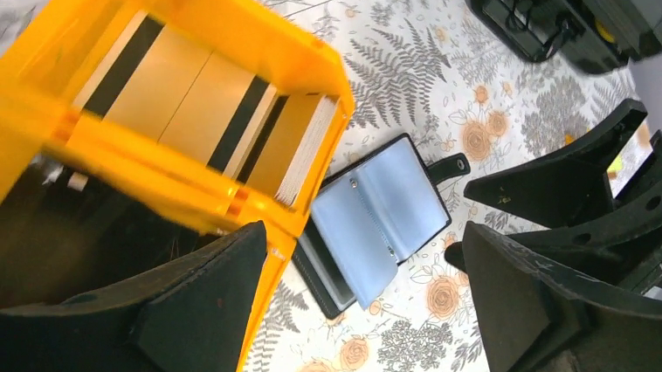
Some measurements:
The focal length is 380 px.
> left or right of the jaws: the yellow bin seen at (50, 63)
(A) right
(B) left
B
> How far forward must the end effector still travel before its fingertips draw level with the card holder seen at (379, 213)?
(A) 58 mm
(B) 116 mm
B
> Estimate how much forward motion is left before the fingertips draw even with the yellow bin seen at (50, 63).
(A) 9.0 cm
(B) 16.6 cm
A
